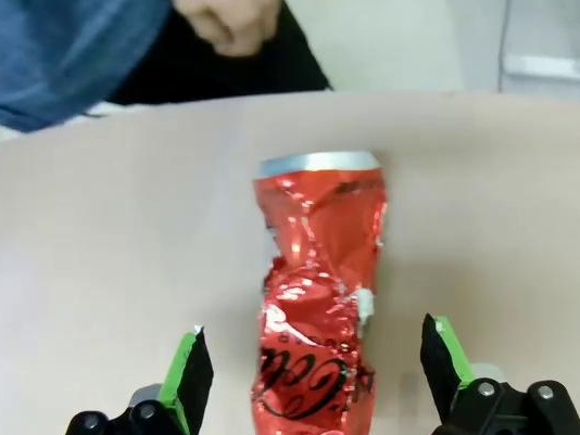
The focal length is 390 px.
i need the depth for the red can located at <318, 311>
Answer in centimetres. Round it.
14 cm
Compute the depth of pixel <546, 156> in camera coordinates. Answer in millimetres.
159 mm
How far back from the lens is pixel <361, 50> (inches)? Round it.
41 in
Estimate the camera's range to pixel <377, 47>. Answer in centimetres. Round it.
103 cm
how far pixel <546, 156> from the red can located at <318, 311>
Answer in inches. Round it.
5 in
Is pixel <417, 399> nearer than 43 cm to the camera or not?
yes
